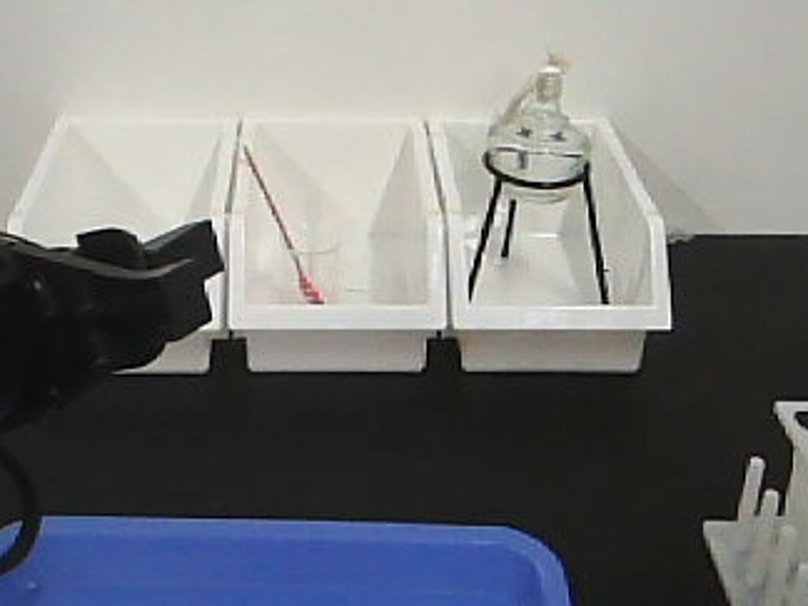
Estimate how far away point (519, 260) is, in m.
1.038
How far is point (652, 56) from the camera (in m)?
1.017
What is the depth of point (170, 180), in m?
1.050
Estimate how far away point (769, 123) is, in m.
1.052
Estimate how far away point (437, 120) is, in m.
1.035
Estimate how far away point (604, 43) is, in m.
1.011
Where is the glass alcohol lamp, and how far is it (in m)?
(539, 153), 0.943 m
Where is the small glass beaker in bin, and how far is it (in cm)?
(317, 273), 99.3 cm
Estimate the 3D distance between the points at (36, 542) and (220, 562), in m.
0.108
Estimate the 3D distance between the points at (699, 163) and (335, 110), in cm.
31.8
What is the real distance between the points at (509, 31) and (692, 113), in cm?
17.4
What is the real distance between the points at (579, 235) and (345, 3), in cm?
28.6
